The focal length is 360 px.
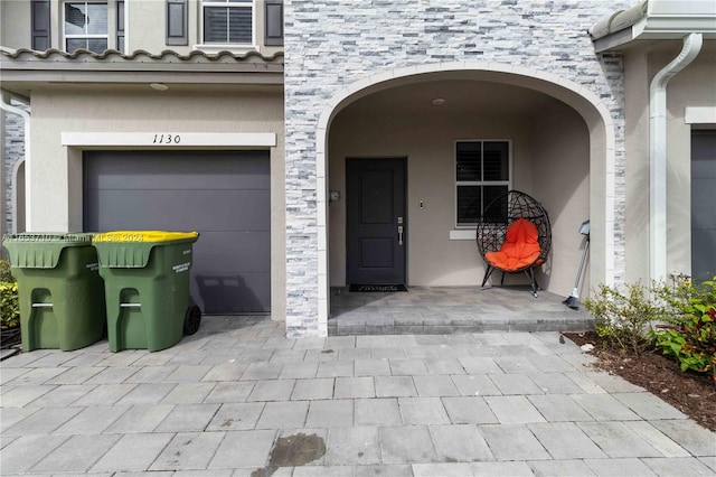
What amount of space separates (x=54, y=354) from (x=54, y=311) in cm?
41

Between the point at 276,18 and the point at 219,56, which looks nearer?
the point at 219,56

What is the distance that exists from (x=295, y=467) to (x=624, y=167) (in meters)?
4.23

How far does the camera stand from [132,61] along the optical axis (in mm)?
4051

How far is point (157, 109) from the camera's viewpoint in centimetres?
444

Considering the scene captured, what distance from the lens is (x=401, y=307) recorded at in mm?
4449

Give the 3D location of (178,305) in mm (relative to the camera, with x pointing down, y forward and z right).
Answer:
(693, 3713, -1870)

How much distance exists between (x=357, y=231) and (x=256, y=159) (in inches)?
79.7

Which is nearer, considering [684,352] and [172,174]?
[684,352]

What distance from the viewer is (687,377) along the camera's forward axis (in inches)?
110

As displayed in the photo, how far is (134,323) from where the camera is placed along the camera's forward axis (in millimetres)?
3508

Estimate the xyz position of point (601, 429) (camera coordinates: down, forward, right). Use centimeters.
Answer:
(117, 219, 150)

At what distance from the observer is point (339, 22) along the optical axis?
379 cm

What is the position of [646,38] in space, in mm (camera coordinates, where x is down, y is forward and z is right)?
(-1899, 3391, 2740)

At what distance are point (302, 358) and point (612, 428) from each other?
2.36 metres

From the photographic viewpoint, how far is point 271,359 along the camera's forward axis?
329cm

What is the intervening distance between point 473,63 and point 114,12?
236 inches

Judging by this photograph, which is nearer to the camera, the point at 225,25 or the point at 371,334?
the point at 371,334

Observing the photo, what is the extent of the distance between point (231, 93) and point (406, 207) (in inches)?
121

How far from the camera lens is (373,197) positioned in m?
5.91

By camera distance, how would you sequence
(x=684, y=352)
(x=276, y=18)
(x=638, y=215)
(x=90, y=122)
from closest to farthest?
1. (x=684, y=352)
2. (x=638, y=215)
3. (x=90, y=122)
4. (x=276, y=18)

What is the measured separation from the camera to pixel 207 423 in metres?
2.29

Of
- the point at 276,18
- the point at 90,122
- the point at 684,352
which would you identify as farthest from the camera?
the point at 276,18
